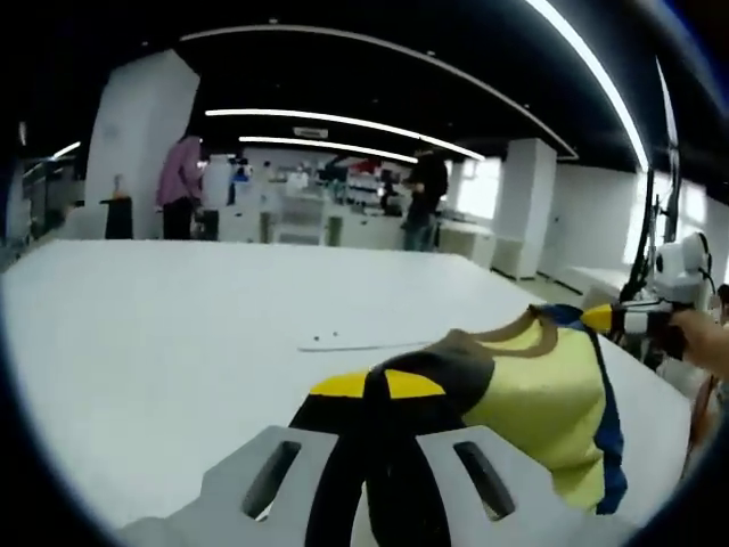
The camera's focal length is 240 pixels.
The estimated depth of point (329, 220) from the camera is 220.7 centimetres.
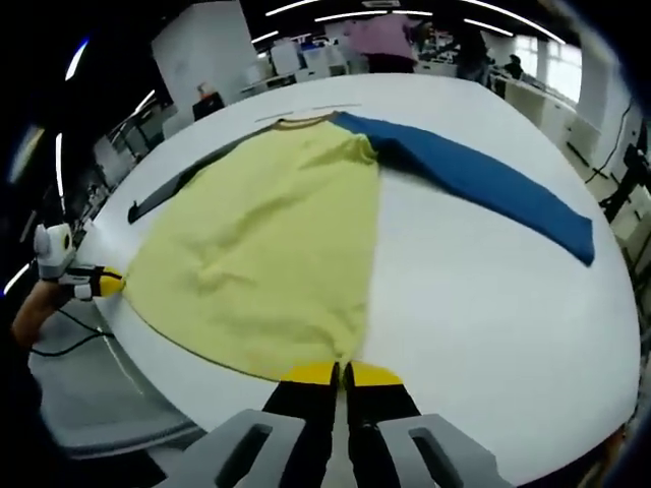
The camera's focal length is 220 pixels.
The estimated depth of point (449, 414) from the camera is 8.6 centimetres.
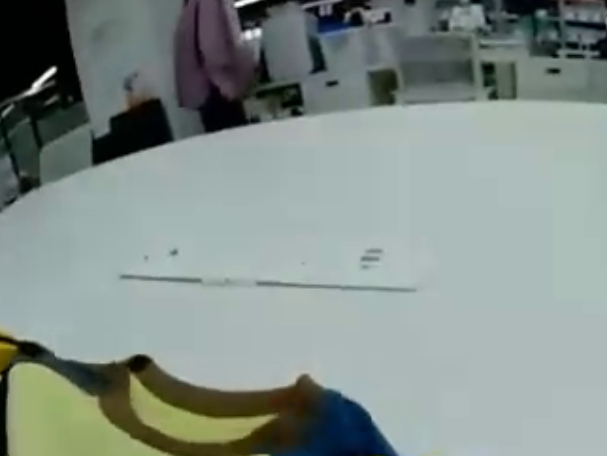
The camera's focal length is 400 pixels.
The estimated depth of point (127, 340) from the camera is 26.4 centimetres.
